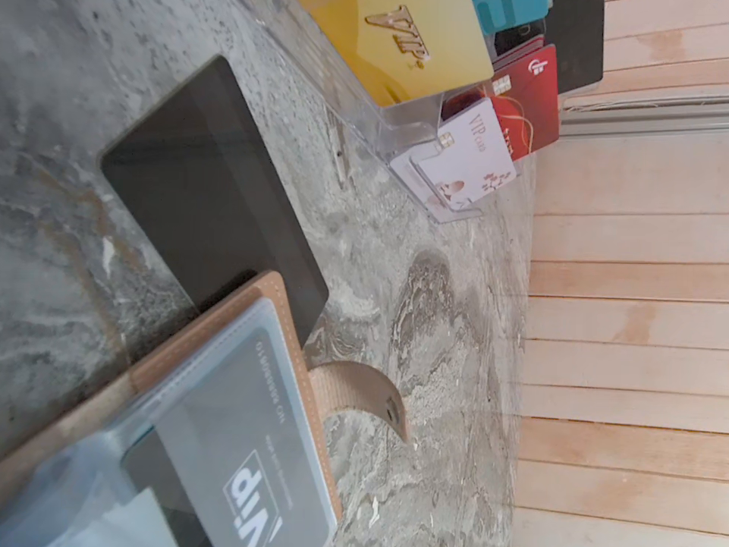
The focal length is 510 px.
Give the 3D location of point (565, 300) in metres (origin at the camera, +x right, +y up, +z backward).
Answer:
(0.328, -0.041, -0.790)

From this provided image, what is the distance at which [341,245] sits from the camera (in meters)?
0.221

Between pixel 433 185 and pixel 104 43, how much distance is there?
0.178 meters

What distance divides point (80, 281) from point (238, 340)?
4.0 centimetres

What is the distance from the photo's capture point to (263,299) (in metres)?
0.161

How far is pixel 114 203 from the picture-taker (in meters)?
0.129

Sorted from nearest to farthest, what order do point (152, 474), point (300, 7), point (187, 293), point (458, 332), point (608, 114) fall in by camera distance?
point (152, 474), point (187, 293), point (300, 7), point (458, 332), point (608, 114)

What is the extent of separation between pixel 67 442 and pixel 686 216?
0.843 metres

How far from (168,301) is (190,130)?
4.2cm

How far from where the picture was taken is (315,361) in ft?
0.664

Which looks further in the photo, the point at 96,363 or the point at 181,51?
the point at 181,51

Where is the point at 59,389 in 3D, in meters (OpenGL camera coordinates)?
(-0.061, -0.023, -0.116)

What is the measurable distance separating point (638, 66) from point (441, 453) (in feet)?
1.995

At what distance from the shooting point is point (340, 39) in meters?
0.205

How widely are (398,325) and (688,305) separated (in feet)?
2.123

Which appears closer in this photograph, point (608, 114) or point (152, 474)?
point (152, 474)

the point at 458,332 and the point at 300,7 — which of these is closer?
the point at 300,7

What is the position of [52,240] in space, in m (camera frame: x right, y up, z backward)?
(-0.060, 0.005, -0.116)

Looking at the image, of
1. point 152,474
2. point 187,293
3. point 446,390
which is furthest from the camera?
point 446,390

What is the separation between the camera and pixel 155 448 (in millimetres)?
123

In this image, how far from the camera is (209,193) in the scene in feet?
0.506

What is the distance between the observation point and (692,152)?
0.745m

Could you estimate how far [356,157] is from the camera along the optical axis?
0.768ft
